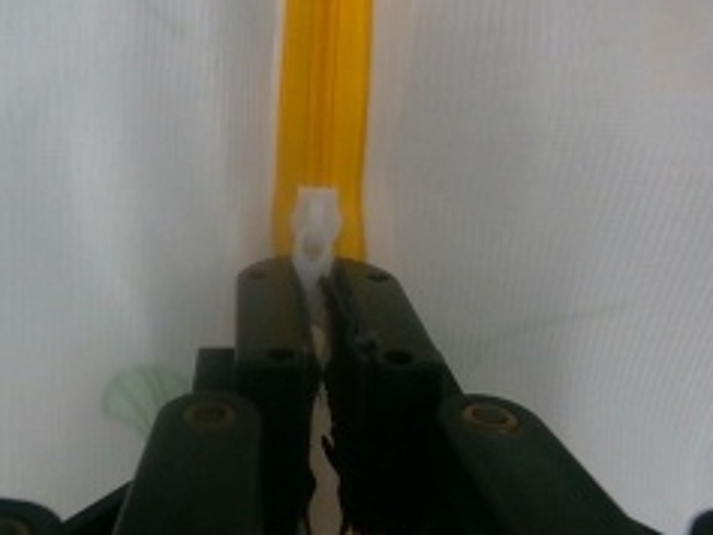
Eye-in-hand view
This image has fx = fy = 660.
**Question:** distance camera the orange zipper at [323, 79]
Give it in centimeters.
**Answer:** I'd say 11.3 centimeters.

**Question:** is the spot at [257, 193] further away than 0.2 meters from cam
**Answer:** no

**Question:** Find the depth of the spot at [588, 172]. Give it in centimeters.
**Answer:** Close to 15.2 centimeters.

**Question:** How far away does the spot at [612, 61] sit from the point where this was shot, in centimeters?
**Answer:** It's 15.2 centimeters away.

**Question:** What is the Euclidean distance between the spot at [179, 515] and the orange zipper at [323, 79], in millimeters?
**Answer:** About 80 millimeters, straight-line.

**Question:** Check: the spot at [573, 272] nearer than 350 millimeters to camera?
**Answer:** yes

